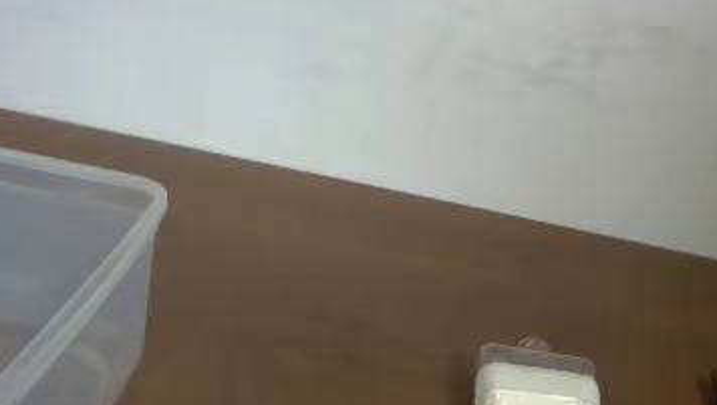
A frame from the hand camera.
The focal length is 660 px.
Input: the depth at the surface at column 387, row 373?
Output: 0.384 m
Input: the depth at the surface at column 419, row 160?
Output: 0.629 m
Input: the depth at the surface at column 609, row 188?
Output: 0.614 m
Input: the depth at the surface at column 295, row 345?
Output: 0.394 m
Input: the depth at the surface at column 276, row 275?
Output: 0.463 m
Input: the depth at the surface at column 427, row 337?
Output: 0.424 m
